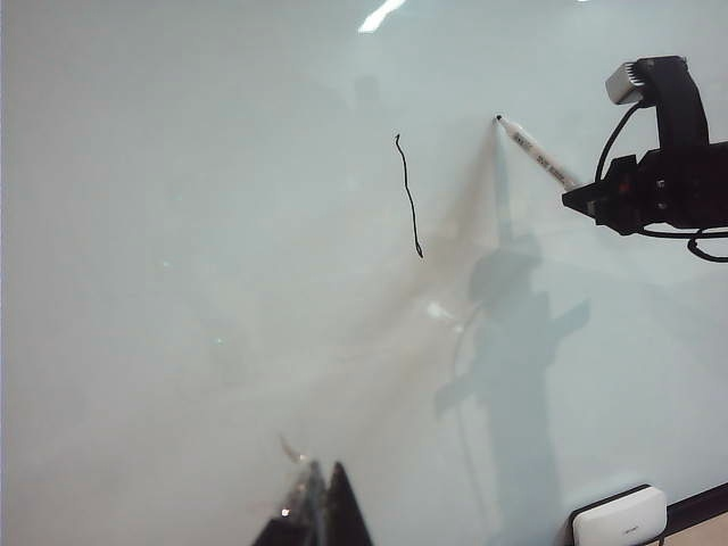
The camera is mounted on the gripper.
Q1. From the viewpoint of this shot, is the spot at (588, 360) under 30cm away?
A1. no

Q2. Based on this photo, what's the distance between the spot at (588, 360) and the spot at (114, 21)?
A2. 60.5cm

Q3. distance from the spot at (402, 212) to the spot at (18, 489)?
A3. 45.2cm

Q4. At what distance from the camera does the spot at (365, 80) appear?
A4. 50.6cm

